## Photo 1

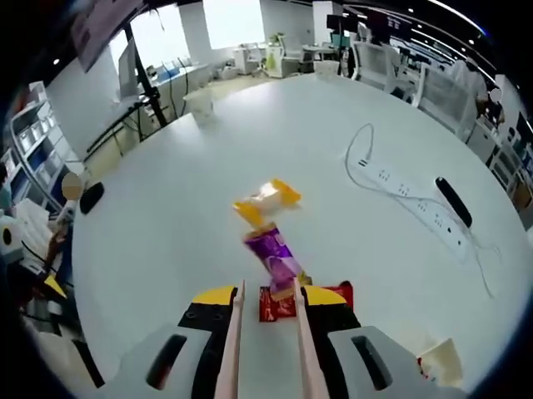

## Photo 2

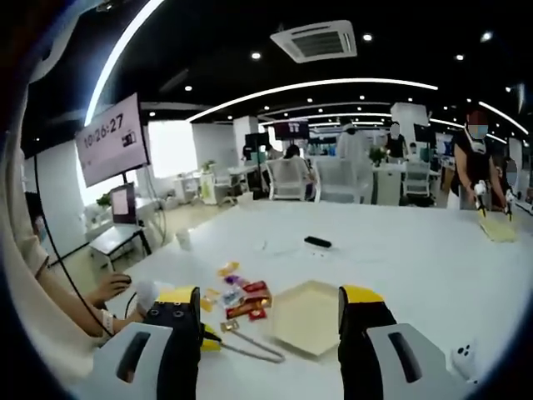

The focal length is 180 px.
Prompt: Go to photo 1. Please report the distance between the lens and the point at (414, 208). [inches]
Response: 8.2 inches

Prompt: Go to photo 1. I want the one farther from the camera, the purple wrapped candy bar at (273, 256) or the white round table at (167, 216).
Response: the white round table

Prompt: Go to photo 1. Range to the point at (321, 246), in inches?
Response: 7.7 inches

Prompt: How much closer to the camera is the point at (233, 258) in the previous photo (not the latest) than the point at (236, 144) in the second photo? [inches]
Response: 237.3 inches

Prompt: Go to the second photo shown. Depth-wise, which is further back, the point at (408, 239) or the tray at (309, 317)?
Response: the point at (408, 239)

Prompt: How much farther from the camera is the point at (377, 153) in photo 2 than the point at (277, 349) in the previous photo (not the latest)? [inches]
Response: 96.7 inches

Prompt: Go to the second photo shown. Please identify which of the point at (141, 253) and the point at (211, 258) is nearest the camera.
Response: the point at (211, 258)

